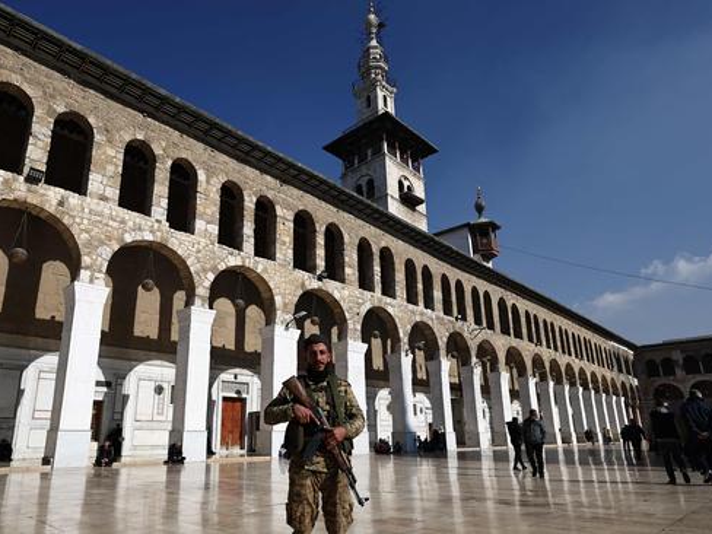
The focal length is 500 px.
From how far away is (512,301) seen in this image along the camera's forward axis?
30329 mm

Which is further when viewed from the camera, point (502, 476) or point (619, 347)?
point (619, 347)

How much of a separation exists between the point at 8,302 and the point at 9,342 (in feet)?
3.46

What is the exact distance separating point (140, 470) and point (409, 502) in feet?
22.9

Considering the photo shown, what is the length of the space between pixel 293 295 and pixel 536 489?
1034 cm

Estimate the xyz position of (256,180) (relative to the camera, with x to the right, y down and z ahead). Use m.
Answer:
(-3.34, -2.89, 16.63)

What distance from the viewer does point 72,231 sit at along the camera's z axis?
1152cm

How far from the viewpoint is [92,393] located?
11.2 meters

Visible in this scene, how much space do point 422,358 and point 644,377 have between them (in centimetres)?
3478

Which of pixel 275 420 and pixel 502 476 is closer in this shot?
pixel 275 420

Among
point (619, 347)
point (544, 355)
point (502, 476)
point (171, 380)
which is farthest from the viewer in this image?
point (619, 347)

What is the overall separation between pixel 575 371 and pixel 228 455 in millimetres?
26909

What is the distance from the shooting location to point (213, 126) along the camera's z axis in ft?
50.1

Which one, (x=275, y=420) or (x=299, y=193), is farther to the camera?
(x=299, y=193)

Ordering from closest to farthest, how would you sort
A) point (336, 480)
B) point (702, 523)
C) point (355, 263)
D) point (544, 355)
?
1. point (336, 480)
2. point (702, 523)
3. point (355, 263)
4. point (544, 355)

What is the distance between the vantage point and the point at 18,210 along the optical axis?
13.6 meters

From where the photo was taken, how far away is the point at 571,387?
35152 millimetres

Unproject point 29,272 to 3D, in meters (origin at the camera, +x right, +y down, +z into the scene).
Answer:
(-9.11, 0.14, 13.63)

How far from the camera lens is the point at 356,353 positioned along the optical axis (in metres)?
18.2

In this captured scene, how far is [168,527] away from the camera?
14.5ft

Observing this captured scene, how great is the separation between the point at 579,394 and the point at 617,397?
11089 mm

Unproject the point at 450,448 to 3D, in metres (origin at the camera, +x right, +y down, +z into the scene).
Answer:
(3.84, 7.46, 20.91)

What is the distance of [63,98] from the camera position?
12349mm
